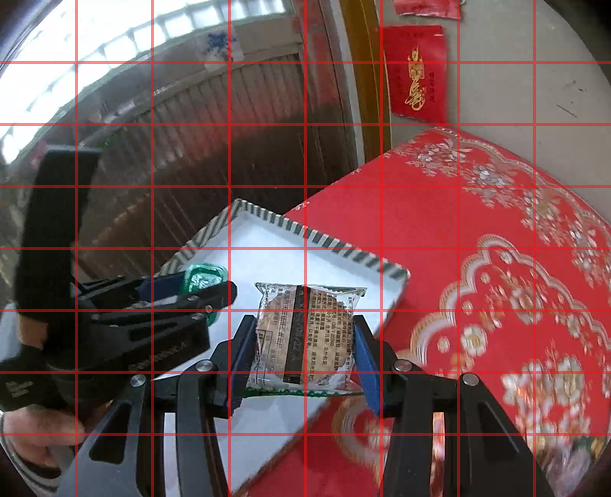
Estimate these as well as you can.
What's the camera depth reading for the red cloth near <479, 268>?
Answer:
approx. 19.6 cm
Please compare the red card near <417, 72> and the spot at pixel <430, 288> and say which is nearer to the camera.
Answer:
the spot at pixel <430, 288>
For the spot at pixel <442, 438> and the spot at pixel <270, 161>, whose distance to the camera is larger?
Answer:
the spot at pixel <270, 161>
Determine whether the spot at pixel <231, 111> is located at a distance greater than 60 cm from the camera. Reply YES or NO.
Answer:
NO
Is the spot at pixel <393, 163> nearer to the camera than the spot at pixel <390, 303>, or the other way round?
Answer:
the spot at pixel <390, 303>
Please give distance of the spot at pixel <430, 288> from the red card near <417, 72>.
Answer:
approx. 51.6 cm
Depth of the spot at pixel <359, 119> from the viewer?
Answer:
approx. 53.9 cm
